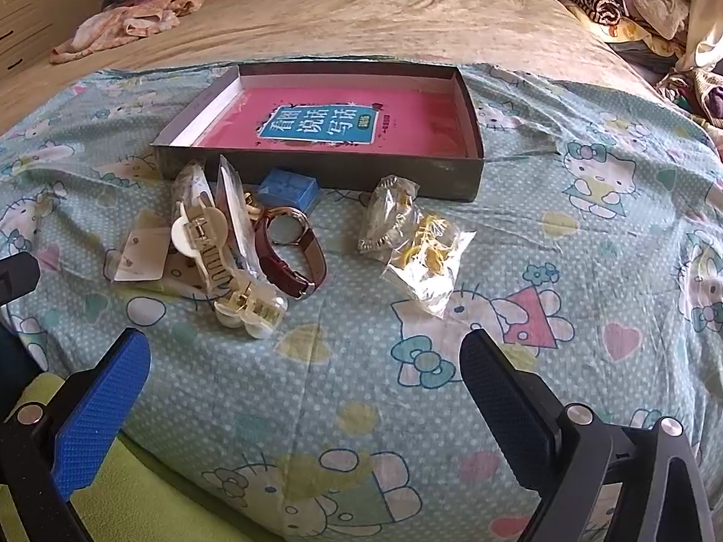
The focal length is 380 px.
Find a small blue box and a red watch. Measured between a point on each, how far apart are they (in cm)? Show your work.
Small blue box: at (283, 187), depth: about 30.2 cm
Red watch: at (276, 268), depth: about 24.2 cm
Offset in the image plane: about 5.8 cm
Depth offset = 30.2 - 24.2 = 6.0 cm
Total distance = sqrt(offset in the image plane^2 + depth offset^2) = sqrt(5.8^2 + 6.0^2) = 8.3 cm
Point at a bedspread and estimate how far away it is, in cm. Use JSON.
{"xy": [618, 268], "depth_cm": 22.2}
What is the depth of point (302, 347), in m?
0.23
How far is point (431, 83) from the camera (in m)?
0.45
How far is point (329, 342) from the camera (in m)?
0.23
